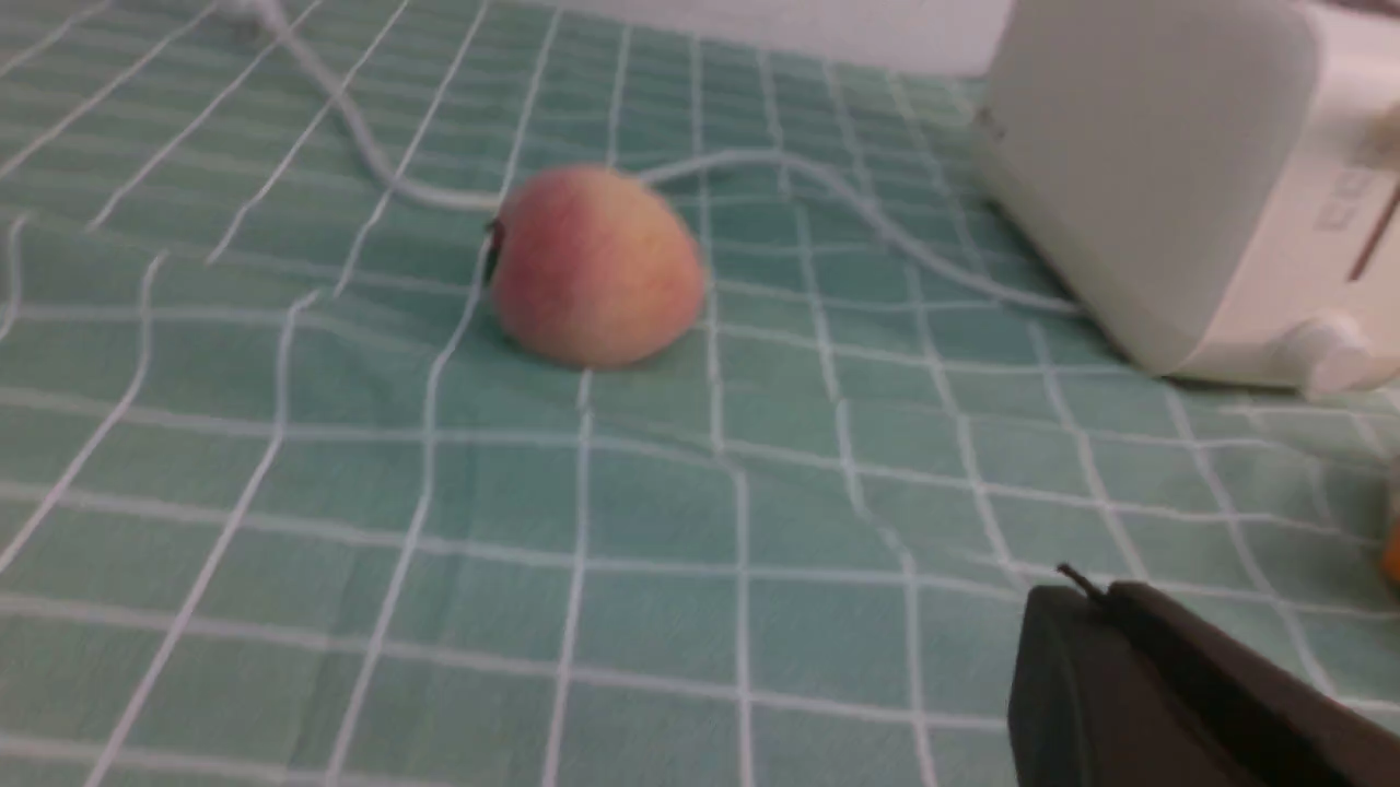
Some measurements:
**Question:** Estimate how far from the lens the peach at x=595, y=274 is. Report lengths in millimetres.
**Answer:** About 323 mm.

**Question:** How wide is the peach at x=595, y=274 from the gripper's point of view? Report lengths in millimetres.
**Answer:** About 72 mm.

